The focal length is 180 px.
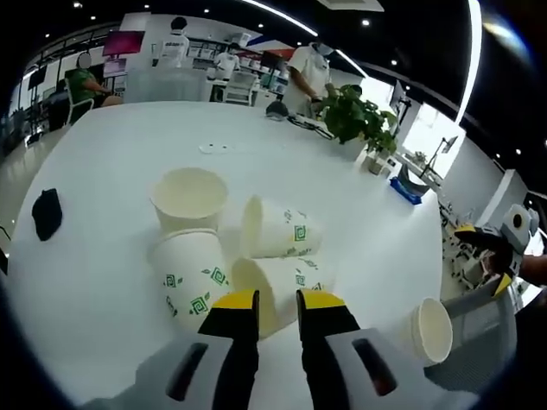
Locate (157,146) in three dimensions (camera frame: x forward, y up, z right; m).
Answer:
(0.346, 0.135, -0.268)

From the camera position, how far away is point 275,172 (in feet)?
1.330

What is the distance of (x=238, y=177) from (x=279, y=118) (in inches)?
25.11

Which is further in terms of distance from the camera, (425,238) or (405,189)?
(405,189)

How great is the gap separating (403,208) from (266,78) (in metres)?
4.127

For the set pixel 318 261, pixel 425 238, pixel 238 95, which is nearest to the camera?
pixel 318 261

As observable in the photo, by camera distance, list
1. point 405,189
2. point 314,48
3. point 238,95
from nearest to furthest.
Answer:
point 405,189 < point 314,48 < point 238,95

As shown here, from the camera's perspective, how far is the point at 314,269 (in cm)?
15.5

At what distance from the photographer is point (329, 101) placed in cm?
64.1

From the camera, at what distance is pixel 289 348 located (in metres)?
0.140

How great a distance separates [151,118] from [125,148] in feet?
0.825

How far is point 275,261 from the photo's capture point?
5.67 inches

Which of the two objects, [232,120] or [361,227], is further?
[232,120]

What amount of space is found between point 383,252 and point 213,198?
31.9 centimetres

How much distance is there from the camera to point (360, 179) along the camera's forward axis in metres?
0.577

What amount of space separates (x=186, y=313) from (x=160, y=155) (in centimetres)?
33.7

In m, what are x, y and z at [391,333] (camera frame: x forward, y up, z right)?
(0.167, -0.181, 0.165)

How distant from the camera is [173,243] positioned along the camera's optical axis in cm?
11.9

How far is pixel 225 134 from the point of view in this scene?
503 millimetres

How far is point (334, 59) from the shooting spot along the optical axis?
4402 millimetres

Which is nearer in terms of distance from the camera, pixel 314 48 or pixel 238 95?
pixel 314 48

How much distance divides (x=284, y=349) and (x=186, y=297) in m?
0.111

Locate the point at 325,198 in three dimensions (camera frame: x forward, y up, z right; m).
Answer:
(0.388, 0.015, 0.113)
